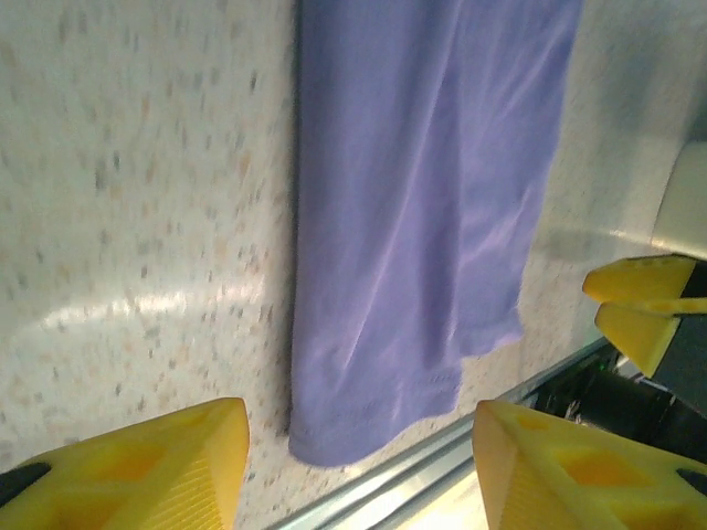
- camera to the spot at (665, 161) distance pls
- It's roughly 17.1 inches from the lens.
- Is the gap between the camera and the spot at (367, 191) smaller than 10 inches?
- yes
- Range to the spot at (129, 452)?
- 2.8 inches or so.
